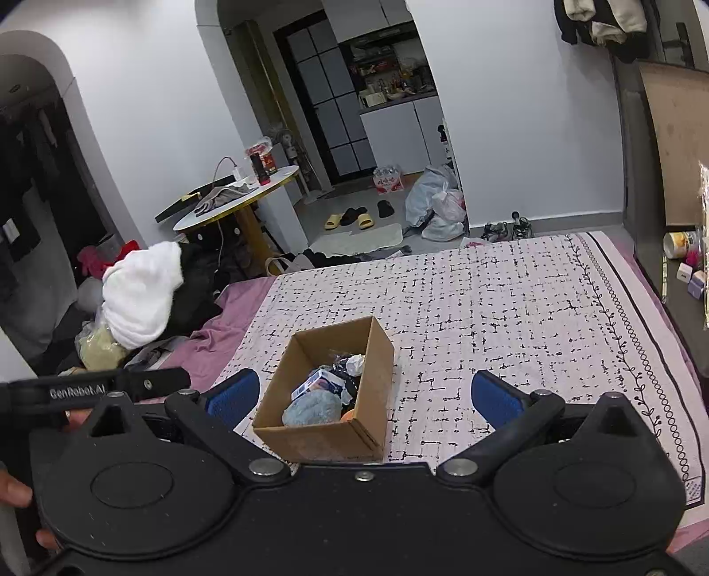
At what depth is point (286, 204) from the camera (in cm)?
209.0

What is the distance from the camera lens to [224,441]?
2.48 inches

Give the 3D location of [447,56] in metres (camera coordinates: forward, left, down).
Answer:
(1.192, -0.381, -1.076)

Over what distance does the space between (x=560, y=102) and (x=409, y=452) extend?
1.586m

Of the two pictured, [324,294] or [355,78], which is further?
[355,78]

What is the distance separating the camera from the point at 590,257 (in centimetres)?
58.2

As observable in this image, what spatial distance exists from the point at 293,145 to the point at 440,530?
3571mm

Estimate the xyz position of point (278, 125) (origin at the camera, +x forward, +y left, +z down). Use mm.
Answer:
(3069, 887, -1745)

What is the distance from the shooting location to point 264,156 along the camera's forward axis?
48.94 inches

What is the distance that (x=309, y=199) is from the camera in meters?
3.337

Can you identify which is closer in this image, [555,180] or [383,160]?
[555,180]

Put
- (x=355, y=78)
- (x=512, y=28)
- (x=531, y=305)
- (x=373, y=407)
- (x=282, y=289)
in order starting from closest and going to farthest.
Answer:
1. (x=373, y=407)
2. (x=531, y=305)
3. (x=282, y=289)
4. (x=512, y=28)
5. (x=355, y=78)

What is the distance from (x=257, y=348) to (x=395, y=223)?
5.494 ft

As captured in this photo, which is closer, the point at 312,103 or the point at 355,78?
the point at 355,78

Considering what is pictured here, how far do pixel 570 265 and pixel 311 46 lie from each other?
132.12 inches

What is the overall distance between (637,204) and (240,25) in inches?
148.54

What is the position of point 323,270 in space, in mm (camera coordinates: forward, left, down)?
(944, 115, -64)

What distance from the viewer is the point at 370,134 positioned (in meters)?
2.662

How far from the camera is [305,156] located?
10.819 feet

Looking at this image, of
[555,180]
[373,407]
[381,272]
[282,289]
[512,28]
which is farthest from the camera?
[555,180]

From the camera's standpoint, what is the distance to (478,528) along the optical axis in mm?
40

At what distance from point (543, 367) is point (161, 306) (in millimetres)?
954

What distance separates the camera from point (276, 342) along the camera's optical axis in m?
0.713
